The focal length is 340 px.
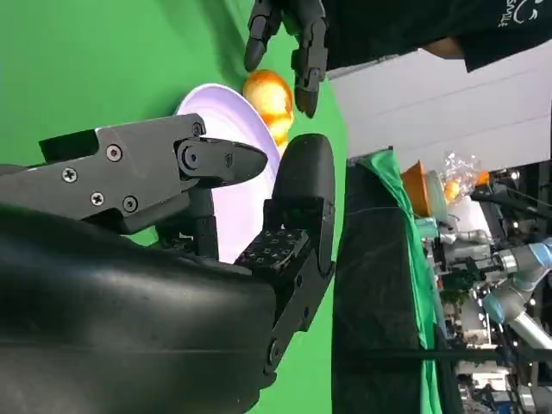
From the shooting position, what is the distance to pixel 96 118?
236mm

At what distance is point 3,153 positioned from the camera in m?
0.179

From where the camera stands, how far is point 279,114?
43.1 cm

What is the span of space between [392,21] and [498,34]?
0.215m

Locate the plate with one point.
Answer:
(228, 112)

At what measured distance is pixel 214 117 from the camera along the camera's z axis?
1.162 ft

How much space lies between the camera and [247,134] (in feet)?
1.316

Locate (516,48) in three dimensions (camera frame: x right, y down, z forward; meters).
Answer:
(0.496, -0.335, 0.691)

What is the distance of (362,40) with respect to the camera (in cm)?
74.6

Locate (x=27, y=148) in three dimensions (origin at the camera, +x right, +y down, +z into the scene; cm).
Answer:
(-14.0, -3.5, 18.8)

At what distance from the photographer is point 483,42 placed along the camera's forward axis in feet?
2.316

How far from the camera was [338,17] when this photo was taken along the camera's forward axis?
28.54 inches
